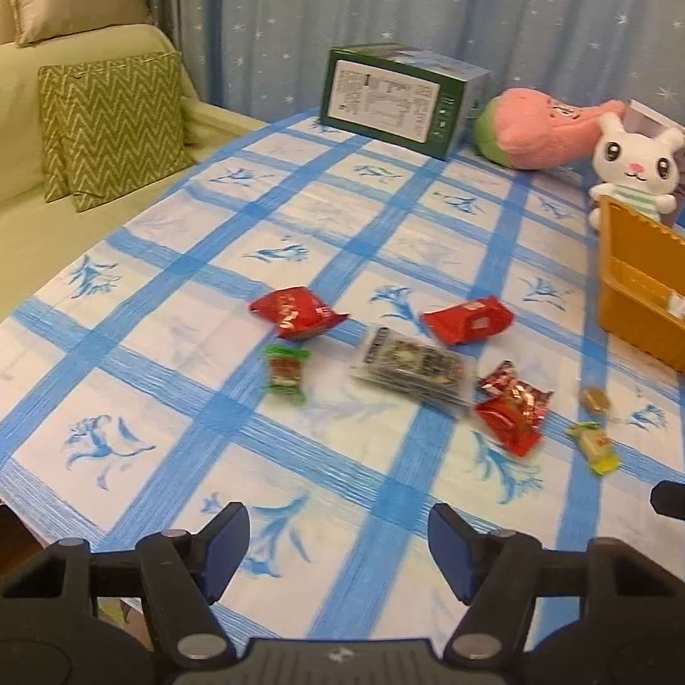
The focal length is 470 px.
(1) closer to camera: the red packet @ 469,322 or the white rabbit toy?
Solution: The red packet sits closer.
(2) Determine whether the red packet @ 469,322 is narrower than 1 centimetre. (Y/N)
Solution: N
